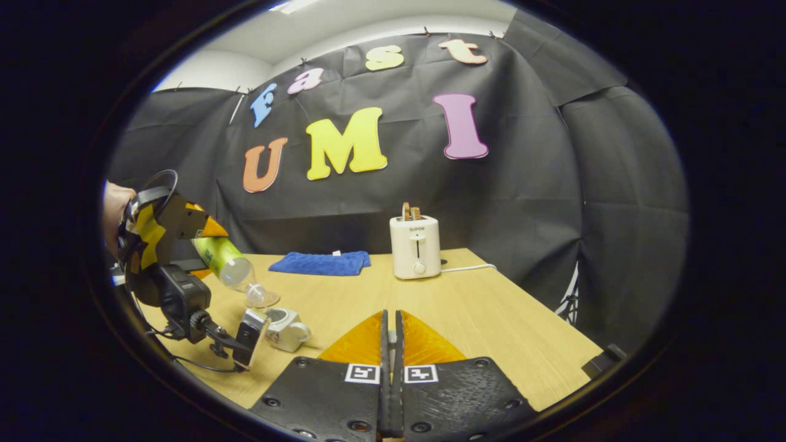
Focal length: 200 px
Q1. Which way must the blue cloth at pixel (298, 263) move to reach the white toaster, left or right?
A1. Right

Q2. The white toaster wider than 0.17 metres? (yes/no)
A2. No

